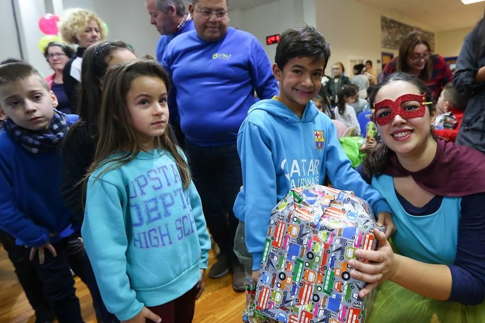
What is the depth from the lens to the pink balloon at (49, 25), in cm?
356.4
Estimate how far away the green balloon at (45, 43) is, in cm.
313.9
